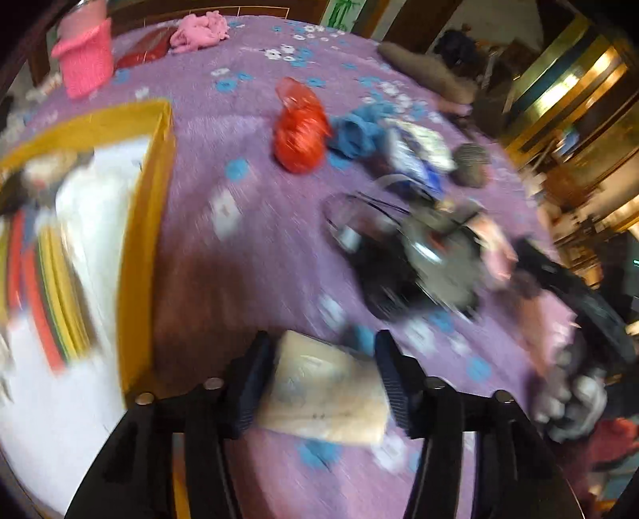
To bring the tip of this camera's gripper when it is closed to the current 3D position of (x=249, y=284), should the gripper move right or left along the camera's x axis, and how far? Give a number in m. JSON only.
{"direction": "left", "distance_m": 0.039}

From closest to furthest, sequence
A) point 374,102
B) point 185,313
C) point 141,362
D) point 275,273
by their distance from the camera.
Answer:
point 141,362
point 185,313
point 275,273
point 374,102

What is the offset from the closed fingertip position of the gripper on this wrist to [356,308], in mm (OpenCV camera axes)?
(19, -14, 12)

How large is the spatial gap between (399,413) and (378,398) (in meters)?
0.033

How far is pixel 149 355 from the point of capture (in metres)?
0.095

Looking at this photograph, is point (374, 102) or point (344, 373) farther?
point (374, 102)

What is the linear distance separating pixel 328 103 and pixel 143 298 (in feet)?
0.777

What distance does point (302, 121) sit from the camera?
5.48 inches

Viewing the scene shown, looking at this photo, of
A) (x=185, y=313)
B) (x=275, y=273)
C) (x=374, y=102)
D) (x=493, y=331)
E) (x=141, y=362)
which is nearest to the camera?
(x=141, y=362)

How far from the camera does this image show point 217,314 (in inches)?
4.60

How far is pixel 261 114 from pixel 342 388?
210 mm

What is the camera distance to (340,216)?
16.2 centimetres

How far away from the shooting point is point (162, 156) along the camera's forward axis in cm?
11.1

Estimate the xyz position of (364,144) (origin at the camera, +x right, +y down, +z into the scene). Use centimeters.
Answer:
(3.0, -9.3, 16.0)

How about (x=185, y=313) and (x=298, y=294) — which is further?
(x=298, y=294)

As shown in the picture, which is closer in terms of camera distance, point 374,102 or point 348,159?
point 348,159

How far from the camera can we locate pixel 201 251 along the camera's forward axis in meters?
0.124

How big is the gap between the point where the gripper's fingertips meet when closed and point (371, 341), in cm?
3.0

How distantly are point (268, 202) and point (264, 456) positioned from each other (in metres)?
0.147

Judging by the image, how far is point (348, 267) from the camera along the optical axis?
150 millimetres

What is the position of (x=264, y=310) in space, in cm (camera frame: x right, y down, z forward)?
(-3.0, 1.9, 12.6)

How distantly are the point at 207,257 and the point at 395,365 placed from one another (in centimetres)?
10.8

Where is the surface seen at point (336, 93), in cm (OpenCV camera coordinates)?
(1.4, -20.3, 22.4)

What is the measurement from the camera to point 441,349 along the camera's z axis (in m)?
0.152

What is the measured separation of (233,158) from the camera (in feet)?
0.490

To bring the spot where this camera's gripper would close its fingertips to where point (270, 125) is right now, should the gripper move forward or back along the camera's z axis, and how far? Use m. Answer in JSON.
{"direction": "forward", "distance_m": 0.040}

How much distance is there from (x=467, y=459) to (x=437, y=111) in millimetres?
447
